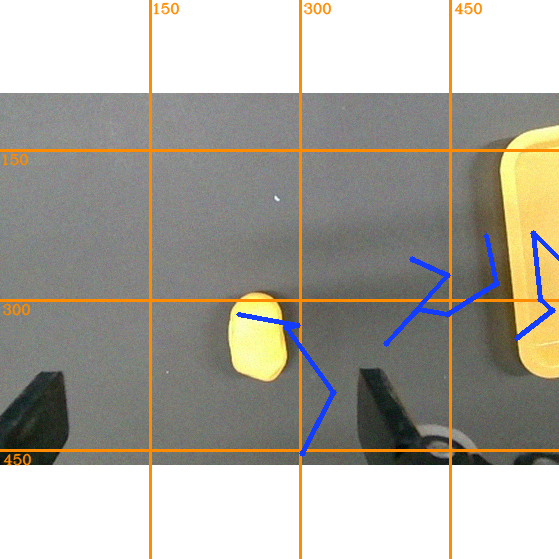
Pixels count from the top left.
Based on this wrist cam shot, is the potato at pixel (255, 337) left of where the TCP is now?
No
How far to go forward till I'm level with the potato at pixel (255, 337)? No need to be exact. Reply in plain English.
The approach depth from the fingertips to the potato at pixel (255, 337) is about 13in.
